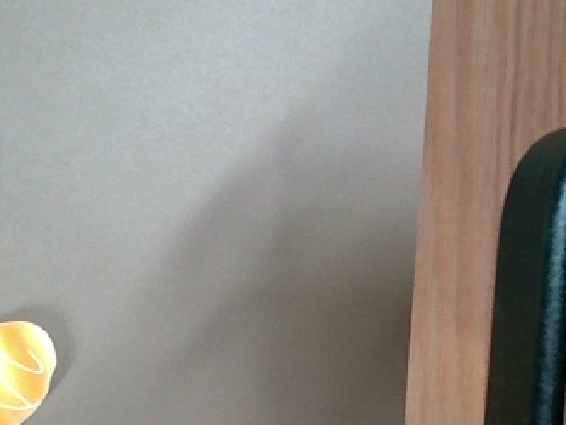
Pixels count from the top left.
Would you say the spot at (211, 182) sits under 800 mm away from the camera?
yes
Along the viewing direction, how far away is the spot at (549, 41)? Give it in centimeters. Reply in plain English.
The depth of the spot at (549, 41) is 14.7 cm.
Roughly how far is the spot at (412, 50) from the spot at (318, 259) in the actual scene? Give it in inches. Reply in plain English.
The Euclidean distance from the spot at (412, 50) to the spot at (318, 259) measures 5.3 in.
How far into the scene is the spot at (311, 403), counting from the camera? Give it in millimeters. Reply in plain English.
The distance between the lens and the spot at (311, 403) is 365 mm.
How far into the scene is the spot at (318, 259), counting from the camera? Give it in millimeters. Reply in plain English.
From where the picture was taken, the spot at (318, 259) is about 369 mm away.
